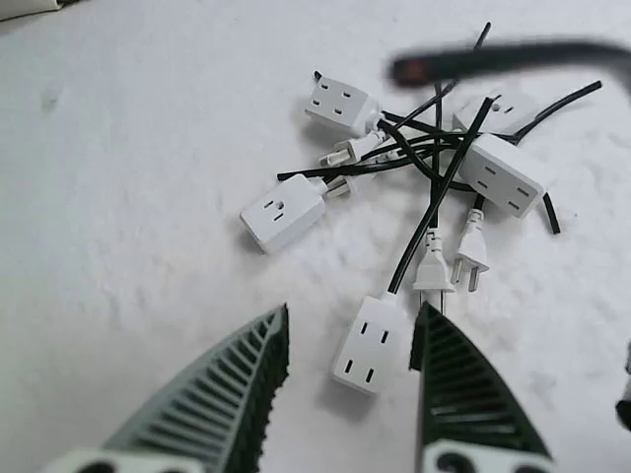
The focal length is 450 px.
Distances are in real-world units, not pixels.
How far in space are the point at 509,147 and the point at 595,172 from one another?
0.058 meters

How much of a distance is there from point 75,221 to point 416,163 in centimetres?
21.5

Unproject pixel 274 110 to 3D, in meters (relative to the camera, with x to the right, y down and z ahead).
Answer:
(-0.020, -0.077, 0.287)

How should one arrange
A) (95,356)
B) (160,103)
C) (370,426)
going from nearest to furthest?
1. (370,426)
2. (95,356)
3. (160,103)

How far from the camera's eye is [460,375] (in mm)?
95

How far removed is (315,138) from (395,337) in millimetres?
128

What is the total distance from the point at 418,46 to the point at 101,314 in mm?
257

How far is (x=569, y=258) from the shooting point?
0.246m

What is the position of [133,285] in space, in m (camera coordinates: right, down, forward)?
(-0.103, 0.032, 0.269)

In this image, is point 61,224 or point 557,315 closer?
point 557,315

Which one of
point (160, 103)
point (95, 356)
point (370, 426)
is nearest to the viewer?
point (370, 426)

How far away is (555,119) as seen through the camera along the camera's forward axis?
26.9 centimetres

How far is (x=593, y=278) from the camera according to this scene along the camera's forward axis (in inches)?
9.54

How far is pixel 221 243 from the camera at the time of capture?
0.269m

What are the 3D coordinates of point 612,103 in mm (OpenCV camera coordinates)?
(184, -76, 268)

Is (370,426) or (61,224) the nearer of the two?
(370,426)

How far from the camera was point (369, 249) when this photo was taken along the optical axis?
0.257 metres

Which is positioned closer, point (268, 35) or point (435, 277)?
point (435, 277)

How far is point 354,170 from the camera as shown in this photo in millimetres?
266

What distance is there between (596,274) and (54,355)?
308 mm

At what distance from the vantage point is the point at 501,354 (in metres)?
0.235

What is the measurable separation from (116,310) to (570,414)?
251mm

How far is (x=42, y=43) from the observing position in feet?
1.073
